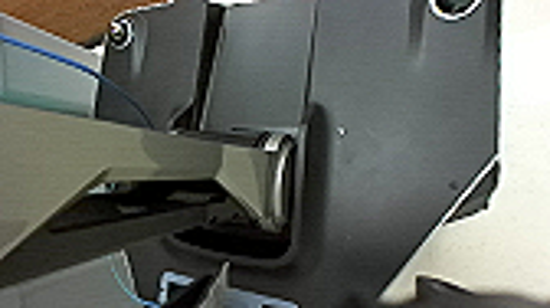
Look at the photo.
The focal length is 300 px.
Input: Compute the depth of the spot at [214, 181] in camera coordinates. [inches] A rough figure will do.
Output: approx. 11 in
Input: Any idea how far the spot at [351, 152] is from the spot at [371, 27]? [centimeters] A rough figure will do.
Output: approx. 17 cm
